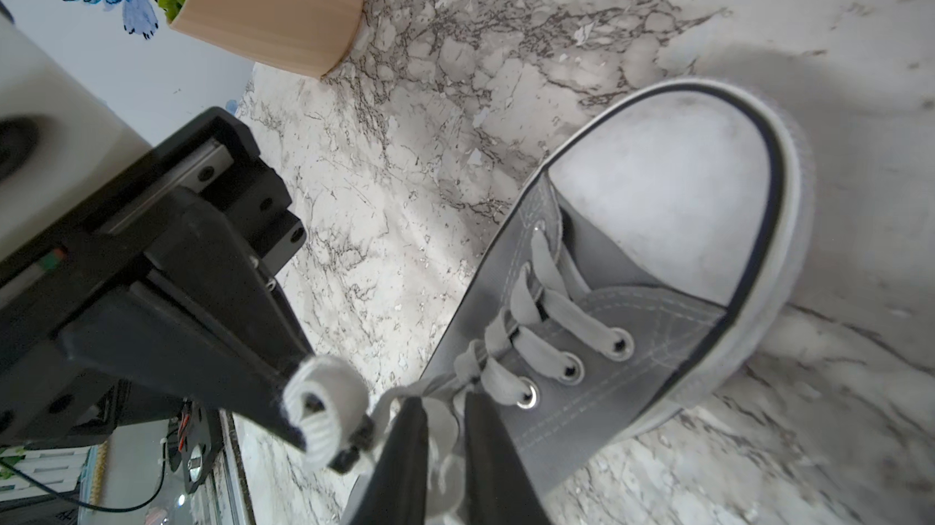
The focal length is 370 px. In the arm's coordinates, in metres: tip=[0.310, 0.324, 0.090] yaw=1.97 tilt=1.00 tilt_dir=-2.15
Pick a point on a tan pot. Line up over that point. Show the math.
Tan pot: at (273, 3)
Spot straight below the gripper: (506, 404)
Gap right in the image ≈ -0.174 m
Gap up in the image ≈ 0.243 m
Image right, in the arm's axes = (cos(yaw), sin(yaw)) = (cos(1.97), sin(1.97)) = (-0.389, 0.921)
Image up, in the arm's axes = (-sin(yaw), cos(yaw)) = (-0.921, -0.389)
Move = gap right × image right + gap up × image up = -0.174 × (-0.389, 0.921) + 0.243 × (-0.921, -0.389) = (-0.156, -0.255) m
Goal = tip + move = (0.310, 0.324) + (-0.156, -0.255) = (0.154, 0.069) m
Distance to move = √((-0.156)² + (-0.255)²) = 0.299 m
Lined up before the move (within 0.02 m)? 0.299 ≥ 0.02, so no
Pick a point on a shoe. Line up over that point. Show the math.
Shoe: at (641, 265)
Spot straight below the gripper: (506, 404)
Gap right in the image ≈ 0.043 m
Gap up in the image ≈ 0.038 m
Image right, in the arm's axes = (cos(yaw), sin(yaw)) = (cos(1.97), sin(1.97)) = (-0.389, 0.921)
Image up, in the arm's axes = (-sin(yaw), cos(yaw)) = (-0.921, -0.389)
Move = gap right × image right + gap up × image up = 0.043 × (-0.389, 0.921) + 0.038 × (-0.921, -0.389) = (-0.052, 0.025) m
Goal = tip + move = (0.310, 0.324) + (-0.052, 0.025) = (0.258, 0.349) m
Distance to move = √((-0.052)² + 0.025²) = 0.058 m
Lined up before the move (within 0.02 m)? 0.058 ≥ 0.02, so no
